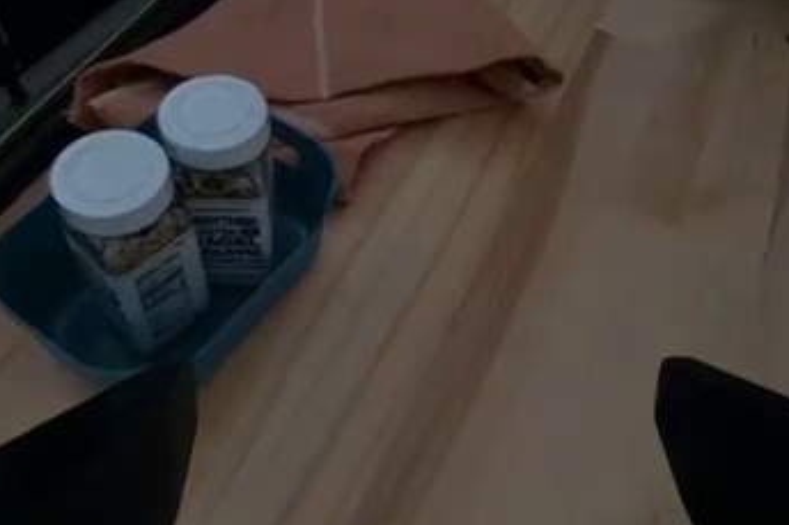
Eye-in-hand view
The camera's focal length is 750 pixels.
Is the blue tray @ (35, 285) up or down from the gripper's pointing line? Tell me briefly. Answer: Shift down.
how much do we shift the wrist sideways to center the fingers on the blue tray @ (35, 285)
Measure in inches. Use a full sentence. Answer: Centering the tool tip on the blue tray @ (35, 285) calls for a sideways translation of 6.5 in to the left.
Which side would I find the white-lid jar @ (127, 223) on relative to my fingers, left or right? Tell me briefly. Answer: Measured against the claw, the white-lid jar @ (127, 223) lies left.
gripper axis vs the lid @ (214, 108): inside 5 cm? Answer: No
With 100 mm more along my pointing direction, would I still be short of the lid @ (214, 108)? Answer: Yes
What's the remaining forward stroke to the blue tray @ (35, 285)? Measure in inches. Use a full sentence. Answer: The axial distance from the jaws to the blue tray @ (35, 285) is 8.9 in.
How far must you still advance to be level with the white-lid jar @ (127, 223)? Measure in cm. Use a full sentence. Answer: Along where the gripper points, the separation between its tips and the white-lid jar @ (127, 223) is 17.3 cm.
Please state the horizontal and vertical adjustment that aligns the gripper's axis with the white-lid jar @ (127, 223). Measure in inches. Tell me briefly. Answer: Shift 4.0 in to the left and 1.0 in down.
